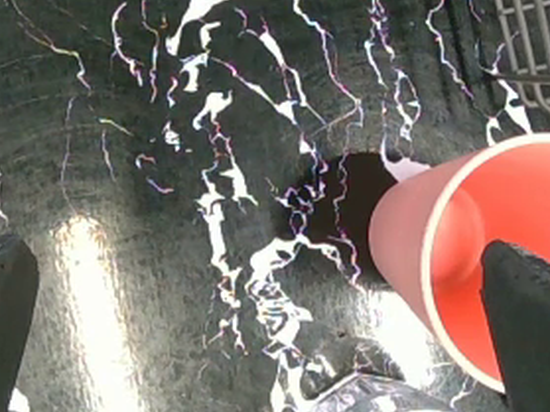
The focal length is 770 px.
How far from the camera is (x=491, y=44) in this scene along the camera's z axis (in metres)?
0.382

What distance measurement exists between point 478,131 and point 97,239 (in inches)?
7.60

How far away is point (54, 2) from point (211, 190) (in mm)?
116

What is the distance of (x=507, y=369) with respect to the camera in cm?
13.7

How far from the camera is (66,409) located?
365mm

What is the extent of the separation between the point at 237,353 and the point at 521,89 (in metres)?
0.192

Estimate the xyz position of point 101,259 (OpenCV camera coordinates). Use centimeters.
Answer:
(-8.2, 2.5, 36.4)

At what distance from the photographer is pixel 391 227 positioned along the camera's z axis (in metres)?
0.318

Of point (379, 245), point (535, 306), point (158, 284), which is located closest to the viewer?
point (535, 306)

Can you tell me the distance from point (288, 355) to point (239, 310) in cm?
3.3

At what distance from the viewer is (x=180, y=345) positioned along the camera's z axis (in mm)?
370

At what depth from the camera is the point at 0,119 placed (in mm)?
356

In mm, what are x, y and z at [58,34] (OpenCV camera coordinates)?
(-102, -81, 357)

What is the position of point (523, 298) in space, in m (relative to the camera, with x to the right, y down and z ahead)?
(0.041, 0.015, 0.128)

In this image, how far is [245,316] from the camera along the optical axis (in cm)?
37.3

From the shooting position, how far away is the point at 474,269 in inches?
15.01

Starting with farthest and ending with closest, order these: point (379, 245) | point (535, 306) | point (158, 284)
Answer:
point (158, 284) → point (379, 245) → point (535, 306)

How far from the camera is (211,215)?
0.369 meters

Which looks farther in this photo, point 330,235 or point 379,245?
point 330,235

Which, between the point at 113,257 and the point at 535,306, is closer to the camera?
the point at 535,306

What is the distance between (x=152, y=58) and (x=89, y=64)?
30 millimetres

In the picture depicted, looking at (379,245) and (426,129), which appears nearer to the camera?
(379,245)

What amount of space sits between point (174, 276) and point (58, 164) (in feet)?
0.250
